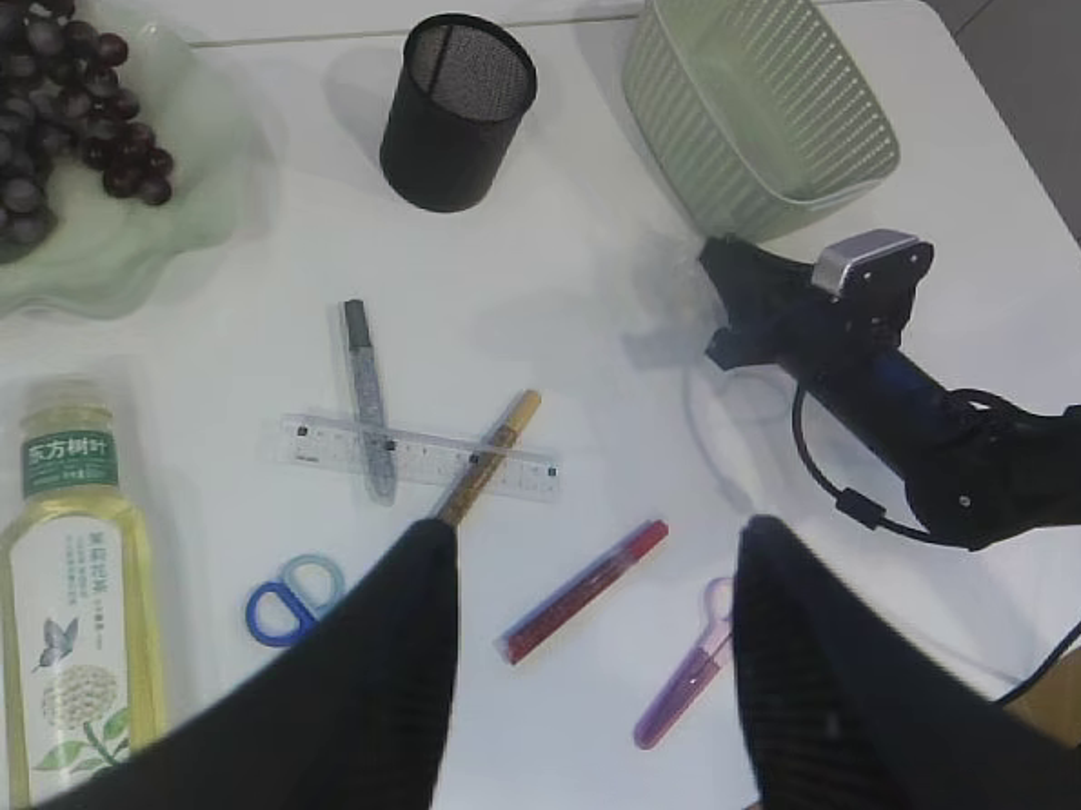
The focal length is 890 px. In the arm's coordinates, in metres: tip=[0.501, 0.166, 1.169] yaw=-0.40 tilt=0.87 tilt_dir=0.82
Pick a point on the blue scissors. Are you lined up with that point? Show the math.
Blue scissors: at (287, 591)
Spot straight below the gripper: (296, 708)
Offset right in the picture ~ -0.013 m
Offset up in the picture ~ 0.057 m
Picture right, in the arm's axes = (cos(yaw), sin(yaw)) = (cos(-0.40), sin(-0.40)) = (0.921, -0.389)
Picture up, in the arm's axes = (-sin(yaw), cos(yaw)) = (0.389, 0.921)
Move = offset right * picture right + offset up * picture up = -0.013 * (0.921, -0.389) + 0.057 * (0.389, 0.921) = (0.010, 0.058) m
Goal = tip + move = (0.501, 0.166) + (0.010, 0.058) = (0.511, 0.224) m
Distance to move = sqrt(0.010**2 + 0.058**2) = 0.059 m
Lined up (within 0.02 m)? 0.059 >= 0.02, so no
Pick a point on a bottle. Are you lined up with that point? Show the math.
Bottle: at (82, 656)
Spot straight below the gripper: (296, 708)
Offset right in the picture ~ -0.097 m
Offset up in the picture ~ 0.016 m
Picture right, in the arm's axes = (cos(yaw), sin(yaw)) = (cos(-0.40), sin(-0.40)) = (0.921, -0.389)
Picture up, in the arm's axes = (-sin(yaw), cos(yaw)) = (0.389, 0.921)
Move = offset right * picture right + offset up * picture up = -0.097 * (0.921, -0.389) + 0.016 * (0.389, 0.921) = (-0.083, 0.052) m
Goal = tip + move = (0.501, 0.166) + (-0.083, 0.052) = (0.418, 0.218) m
Distance to move = sqrt((-0.083)**2 + 0.052**2) = 0.098 m
Lined up (within 0.02 m)? 0.098 >= 0.02, so no
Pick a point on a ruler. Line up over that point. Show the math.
Ruler: at (317, 442)
Spot straight below the gripper: (296, 708)
Offset right in the picture ~ -0.009 m (measured parallel to the ground, though from here the point appears right of the landing spot)
Offset up in the picture ~ 0.140 m
Picture right, in the arm's axes = (cos(yaw), sin(yaw)) = (cos(-0.40), sin(-0.40)) = (0.921, -0.389)
Picture up, in the arm's axes = (-sin(yaw), cos(yaw)) = (0.389, 0.921)
Move = offset right * picture right + offset up * picture up = -0.009 * (0.921, -0.389) + 0.140 * (0.389, 0.921) = (0.046, 0.132) m
Goal = tip + move = (0.501, 0.166) + (0.046, 0.132) = (0.547, 0.298) m
Distance to move = sqrt(0.046**2 + 0.132**2) = 0.140 m
Lined up to begin with (within 0.02 m)? 0.140 >= 0.02, so no
